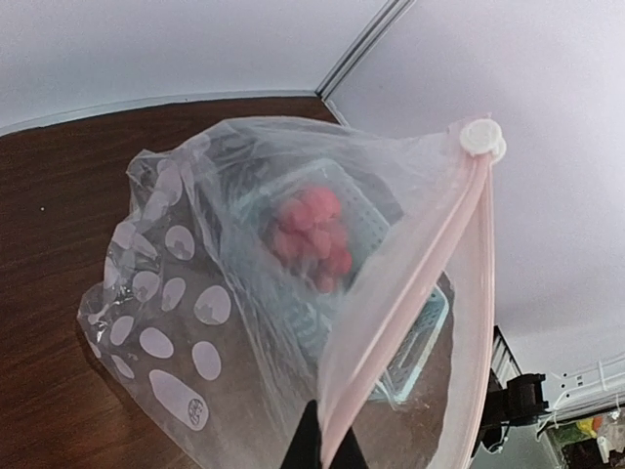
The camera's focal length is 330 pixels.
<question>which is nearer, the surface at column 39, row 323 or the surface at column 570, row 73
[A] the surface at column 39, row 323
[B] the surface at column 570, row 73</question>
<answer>[A] the surface at column 39, row 323</answer>
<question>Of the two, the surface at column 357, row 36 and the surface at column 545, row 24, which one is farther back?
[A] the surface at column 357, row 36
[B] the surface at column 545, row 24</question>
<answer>[A] the surface at column 357, row 36</answer>
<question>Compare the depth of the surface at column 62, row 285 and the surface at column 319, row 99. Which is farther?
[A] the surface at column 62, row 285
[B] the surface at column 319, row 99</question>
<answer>[B] the surface at column 319, row 99</answer>
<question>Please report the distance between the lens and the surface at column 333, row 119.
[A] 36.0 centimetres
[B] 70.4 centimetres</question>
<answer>[B] 70.4 centimetres</answer>
